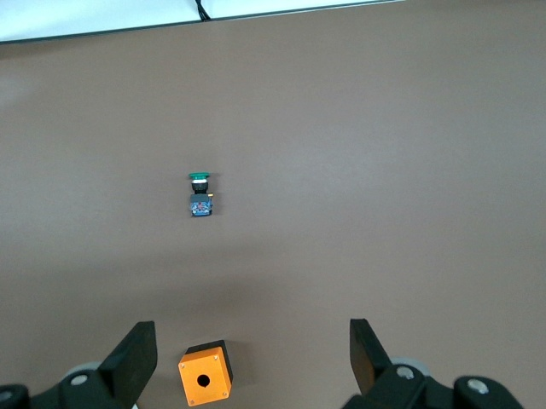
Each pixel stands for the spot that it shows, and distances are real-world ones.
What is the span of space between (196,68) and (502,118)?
57.9 centimetres

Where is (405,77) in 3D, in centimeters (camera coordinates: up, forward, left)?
(24.0, 61.1, -24.3)

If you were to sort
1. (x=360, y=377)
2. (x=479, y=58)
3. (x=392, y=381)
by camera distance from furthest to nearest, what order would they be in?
(x=479, y=58), (x=360, y=377), (x=392, y=381)

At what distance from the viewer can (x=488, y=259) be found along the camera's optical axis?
61.6 cm

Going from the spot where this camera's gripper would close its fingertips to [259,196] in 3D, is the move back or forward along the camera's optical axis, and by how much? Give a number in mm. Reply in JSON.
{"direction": "forward", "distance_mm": 456}

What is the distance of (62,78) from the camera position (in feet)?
2.04

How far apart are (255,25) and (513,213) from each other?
598 millimetres

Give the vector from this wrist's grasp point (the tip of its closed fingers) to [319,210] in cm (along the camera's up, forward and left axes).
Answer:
(5.2, 45.6, -9.4)

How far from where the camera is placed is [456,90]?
0.61 metres

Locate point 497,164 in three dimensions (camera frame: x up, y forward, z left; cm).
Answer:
(7.8, 61.2, -41.7)

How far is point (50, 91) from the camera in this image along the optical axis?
2.037 ft

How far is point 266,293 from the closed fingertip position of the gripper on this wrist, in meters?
0.47

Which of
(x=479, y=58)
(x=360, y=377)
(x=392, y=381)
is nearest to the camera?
(x=392, y=381)

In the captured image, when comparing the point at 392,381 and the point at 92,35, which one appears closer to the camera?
the point at 392,381

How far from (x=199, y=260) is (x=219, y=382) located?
21.6 cm

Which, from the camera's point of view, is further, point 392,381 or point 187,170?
point 187,170

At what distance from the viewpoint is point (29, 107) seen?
62.2cm

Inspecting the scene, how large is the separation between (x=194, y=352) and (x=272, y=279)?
7.71 inches

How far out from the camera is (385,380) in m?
0.10

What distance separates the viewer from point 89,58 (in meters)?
0.62

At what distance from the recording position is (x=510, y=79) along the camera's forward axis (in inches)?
23.92

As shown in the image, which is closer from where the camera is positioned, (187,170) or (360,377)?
(360,377)

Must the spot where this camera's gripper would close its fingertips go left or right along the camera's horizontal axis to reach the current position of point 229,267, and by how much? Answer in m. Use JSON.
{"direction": "left", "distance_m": 0.074}

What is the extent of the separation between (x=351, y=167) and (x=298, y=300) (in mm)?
270

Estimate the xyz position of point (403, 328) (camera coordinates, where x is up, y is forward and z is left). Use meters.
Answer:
(-0.232, 0.621, -0.244)

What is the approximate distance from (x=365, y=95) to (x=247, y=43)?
0.24m

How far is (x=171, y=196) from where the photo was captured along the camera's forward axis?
0.62 metres
